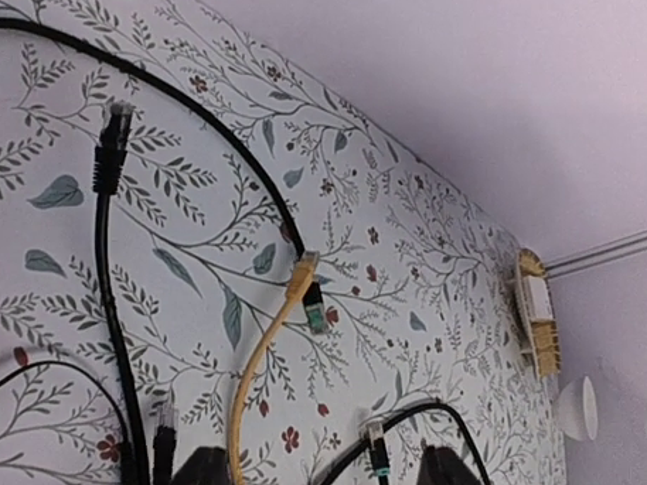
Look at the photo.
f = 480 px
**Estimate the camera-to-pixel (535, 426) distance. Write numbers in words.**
Sixty-seven centimetres

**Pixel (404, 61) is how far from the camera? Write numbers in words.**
Forty-three centimetres

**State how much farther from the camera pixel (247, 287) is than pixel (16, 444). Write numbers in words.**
Fourteen centimetres

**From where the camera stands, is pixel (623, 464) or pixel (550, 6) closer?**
Pixel (550, 6)

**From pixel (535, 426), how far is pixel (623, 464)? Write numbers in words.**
Twenty-eight centimetres

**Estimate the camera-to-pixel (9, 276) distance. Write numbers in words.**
Twenty centimetres

